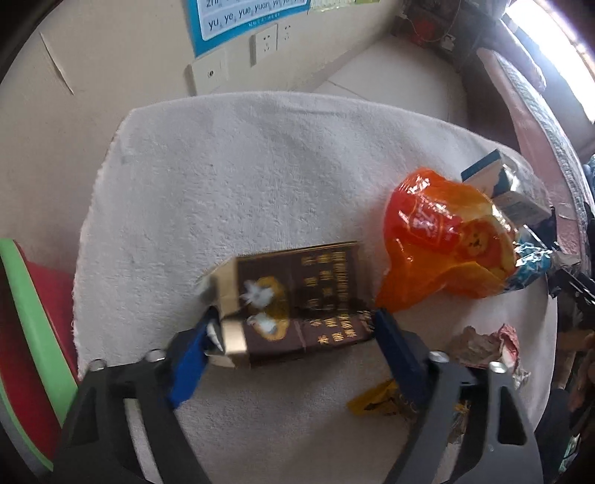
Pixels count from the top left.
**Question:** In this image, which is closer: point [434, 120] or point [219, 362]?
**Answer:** point [219, 362]

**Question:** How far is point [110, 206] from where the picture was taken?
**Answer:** 121 mm

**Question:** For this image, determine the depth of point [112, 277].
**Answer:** 112 mm

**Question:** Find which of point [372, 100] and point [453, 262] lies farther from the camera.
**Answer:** point [372, 100]

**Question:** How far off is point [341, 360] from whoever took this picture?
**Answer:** 120 mm

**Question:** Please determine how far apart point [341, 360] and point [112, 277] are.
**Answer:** 153 mm

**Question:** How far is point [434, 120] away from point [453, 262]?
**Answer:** 170 mm

